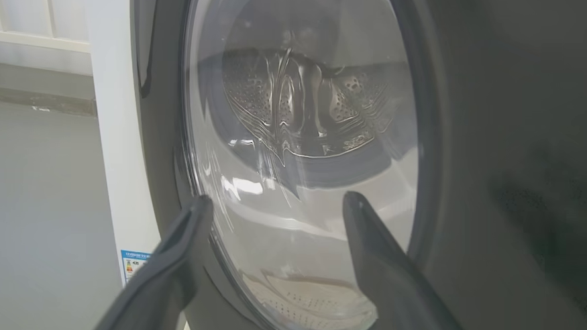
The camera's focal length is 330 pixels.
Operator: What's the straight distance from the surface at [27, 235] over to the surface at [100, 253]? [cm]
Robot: roughly 17.5 centimeters
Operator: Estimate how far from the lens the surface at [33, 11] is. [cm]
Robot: roughly 108.4 centimeters
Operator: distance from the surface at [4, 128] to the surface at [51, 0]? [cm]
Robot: roughly 46.1 centimeters
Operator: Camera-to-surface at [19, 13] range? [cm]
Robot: roughly 108.7 centimeters
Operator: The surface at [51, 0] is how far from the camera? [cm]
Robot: roughly 107.1 centimeters
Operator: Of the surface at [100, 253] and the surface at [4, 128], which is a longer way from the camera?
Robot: the surface at [4, 128]
